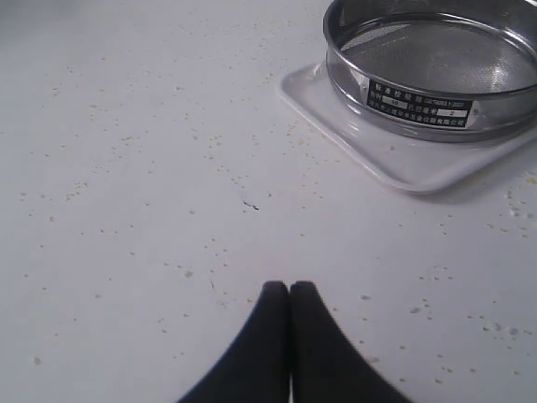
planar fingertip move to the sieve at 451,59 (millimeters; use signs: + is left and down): -156, -37
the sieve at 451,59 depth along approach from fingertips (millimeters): 344
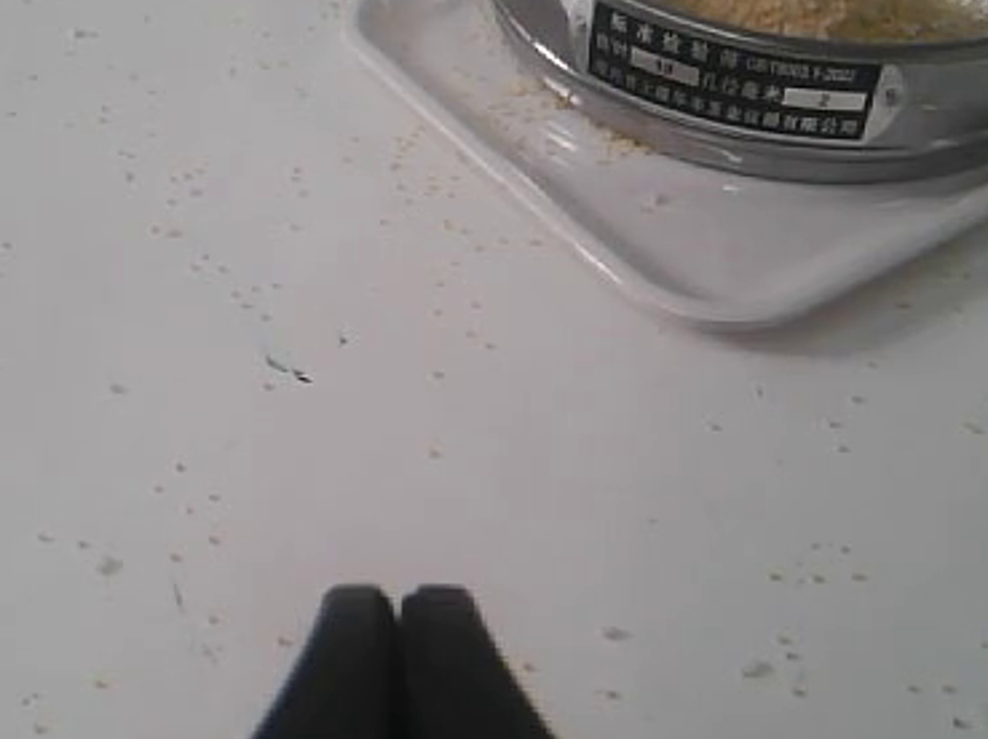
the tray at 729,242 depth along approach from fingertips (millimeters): 230
